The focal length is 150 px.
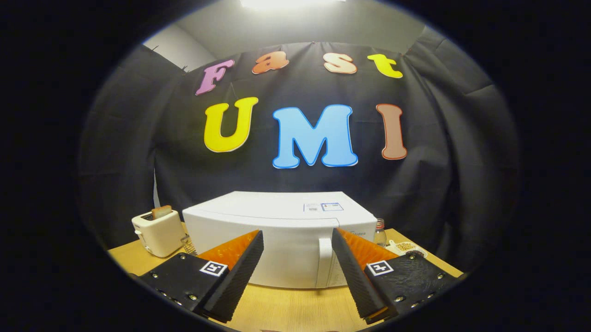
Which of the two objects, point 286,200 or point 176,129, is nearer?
point 286,200

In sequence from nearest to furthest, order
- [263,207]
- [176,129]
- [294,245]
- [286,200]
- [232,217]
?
[294,245], [232,217], [263,207], [286,200], [176,129]

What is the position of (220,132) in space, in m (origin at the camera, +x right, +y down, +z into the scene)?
(-0.376, -0.216, 0.630)

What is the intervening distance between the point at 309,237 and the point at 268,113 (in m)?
0.595

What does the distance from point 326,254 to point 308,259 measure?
0.128 ft

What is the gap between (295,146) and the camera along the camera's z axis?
0.601m

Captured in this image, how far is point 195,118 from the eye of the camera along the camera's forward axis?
641mm

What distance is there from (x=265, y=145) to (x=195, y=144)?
1.277 feet

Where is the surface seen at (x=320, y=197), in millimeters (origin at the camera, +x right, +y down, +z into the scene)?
(63, 85, 438)

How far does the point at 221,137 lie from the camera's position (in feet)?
2.058

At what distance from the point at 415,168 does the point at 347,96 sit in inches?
19.94

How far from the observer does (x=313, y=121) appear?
0.595m

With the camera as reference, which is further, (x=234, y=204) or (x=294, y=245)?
(x=234, y=204)

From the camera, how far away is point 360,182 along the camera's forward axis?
23.46 inches

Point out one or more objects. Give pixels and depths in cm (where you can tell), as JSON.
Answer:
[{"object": "white toaster", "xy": [158, 232]}, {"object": "white microwave", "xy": [281, 230], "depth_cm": 23.4}, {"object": "wooden table", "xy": [295, 309]}, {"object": "small clear bottle", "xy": [379, 233]}]

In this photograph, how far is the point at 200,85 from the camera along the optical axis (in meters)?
0.665

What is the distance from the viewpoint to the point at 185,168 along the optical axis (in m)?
0.634

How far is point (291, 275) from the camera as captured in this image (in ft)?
0.753
